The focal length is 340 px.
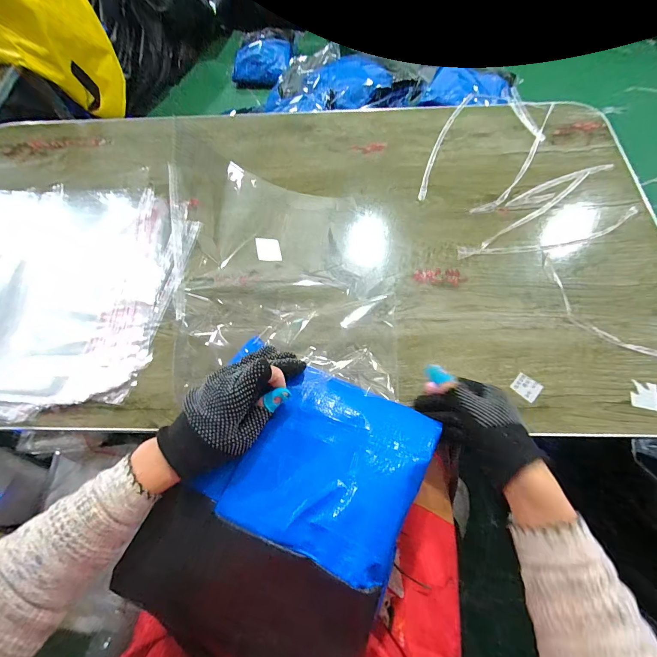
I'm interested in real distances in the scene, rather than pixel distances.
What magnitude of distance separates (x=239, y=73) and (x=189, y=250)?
131.1cm

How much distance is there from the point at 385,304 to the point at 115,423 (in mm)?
384

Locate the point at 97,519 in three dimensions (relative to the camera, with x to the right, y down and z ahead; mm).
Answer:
(-184, 153, 270)

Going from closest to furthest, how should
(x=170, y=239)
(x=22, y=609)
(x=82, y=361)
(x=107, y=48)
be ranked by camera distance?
(x=22, y=609) → (x=82, y=361) → (x=170, y=239) → (x=107, y=48)

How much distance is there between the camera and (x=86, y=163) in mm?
646

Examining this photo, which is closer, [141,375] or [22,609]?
[22,609]

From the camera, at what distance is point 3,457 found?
78.5cm

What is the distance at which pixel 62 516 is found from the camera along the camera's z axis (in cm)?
27.2

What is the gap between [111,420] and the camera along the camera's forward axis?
0.429 meters

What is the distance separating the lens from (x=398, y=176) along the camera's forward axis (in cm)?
57.4

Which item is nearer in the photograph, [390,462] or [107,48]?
[390,462]

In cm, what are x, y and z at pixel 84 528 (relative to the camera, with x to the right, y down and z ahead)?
(-19.2, 15.7, 26.7)

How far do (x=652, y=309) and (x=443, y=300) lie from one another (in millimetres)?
273

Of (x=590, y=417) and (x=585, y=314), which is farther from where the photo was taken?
(x=585, y=314)

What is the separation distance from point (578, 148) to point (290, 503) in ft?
2.302

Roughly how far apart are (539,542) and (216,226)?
56.2cm

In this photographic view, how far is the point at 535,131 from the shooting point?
0.600m

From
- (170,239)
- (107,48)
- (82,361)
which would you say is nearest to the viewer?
(82,361)

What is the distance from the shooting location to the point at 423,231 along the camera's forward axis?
0.521m

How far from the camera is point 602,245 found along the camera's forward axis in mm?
493

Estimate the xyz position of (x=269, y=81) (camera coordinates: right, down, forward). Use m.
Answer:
(-0.253, -1.053, 1.444)

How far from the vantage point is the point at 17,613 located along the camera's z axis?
24.1cm

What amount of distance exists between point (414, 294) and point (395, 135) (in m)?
0.336
